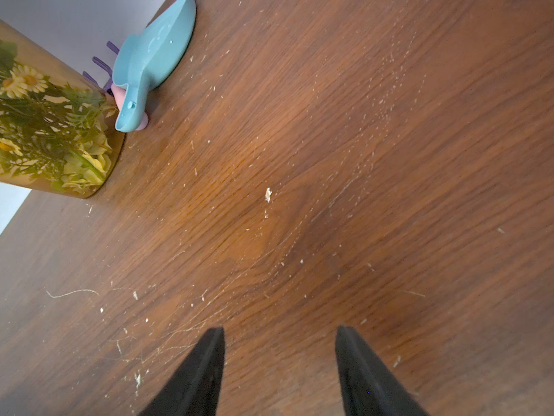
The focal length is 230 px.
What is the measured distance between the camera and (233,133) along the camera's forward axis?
0.707 feet

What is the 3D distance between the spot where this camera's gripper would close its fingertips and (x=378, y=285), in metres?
0.070

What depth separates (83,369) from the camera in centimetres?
23.6

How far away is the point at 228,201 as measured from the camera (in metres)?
0.200

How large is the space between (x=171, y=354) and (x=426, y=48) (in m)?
0.280

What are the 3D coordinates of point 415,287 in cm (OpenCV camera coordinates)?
(7.3, 3.9, 12.7)

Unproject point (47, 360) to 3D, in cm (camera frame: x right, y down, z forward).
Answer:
(-28.4, 17.5, 27.3)

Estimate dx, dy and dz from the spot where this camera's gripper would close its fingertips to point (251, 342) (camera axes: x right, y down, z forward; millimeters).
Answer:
(-18, 35, 65)

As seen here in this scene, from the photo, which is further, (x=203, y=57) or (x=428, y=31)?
(x=203, y=57)

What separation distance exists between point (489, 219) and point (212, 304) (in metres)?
0.180

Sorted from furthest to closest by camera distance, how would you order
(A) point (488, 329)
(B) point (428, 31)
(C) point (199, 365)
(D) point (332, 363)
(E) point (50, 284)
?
(E) point (50, 284), (B) point (428, 31), (D) point (332, 363), (A) point (488, 329), (C) point (199, 365)

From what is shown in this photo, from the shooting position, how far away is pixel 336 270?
14.6 cm

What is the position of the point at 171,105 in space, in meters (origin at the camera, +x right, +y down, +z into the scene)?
(-0.129, -0.115, 0.277)

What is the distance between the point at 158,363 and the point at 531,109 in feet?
0.961

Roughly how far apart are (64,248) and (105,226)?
103 millimetres

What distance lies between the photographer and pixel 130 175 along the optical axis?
0.283 meters

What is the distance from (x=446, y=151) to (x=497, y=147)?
0.83 inches

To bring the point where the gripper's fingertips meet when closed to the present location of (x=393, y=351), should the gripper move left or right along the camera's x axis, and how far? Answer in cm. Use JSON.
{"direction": "right", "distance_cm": 6.0}

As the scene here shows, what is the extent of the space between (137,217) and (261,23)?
0.232m

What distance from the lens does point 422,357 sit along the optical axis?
0.118 metres

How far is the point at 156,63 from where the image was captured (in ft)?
0.888

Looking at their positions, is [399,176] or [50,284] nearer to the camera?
[399,176]

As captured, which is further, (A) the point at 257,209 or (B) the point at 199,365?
(A) the point at 257,209

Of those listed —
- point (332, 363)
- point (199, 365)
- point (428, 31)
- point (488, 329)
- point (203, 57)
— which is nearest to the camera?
point (199, 365)

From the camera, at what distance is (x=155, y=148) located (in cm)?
27.0

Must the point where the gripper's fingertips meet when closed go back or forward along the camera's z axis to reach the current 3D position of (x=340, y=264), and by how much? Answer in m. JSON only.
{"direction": "forward", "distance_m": 0.052}

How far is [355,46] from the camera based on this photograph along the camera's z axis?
7.04 inches
